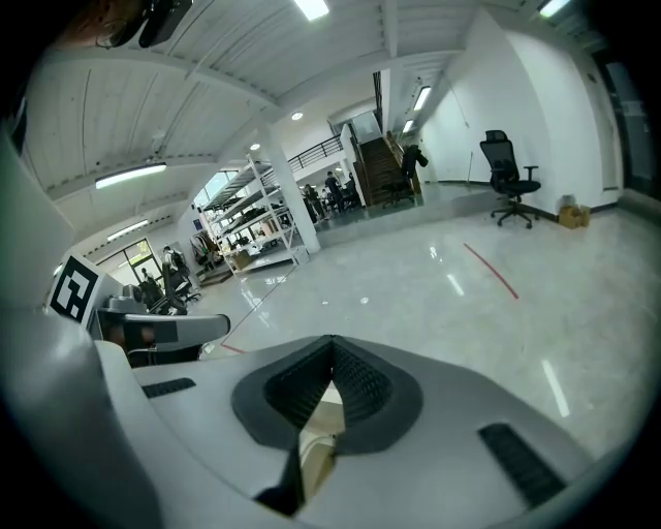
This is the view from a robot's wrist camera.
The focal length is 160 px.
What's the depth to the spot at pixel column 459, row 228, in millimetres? 1660 mm
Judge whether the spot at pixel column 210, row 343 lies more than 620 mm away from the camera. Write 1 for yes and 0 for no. 1
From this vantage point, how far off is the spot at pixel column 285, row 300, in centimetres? 166.9 cm
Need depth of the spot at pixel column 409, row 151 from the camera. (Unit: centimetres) 229.3 cm
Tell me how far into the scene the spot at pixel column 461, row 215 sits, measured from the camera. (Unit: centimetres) 198.9 cm
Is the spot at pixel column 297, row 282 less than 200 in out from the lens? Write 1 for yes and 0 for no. 1
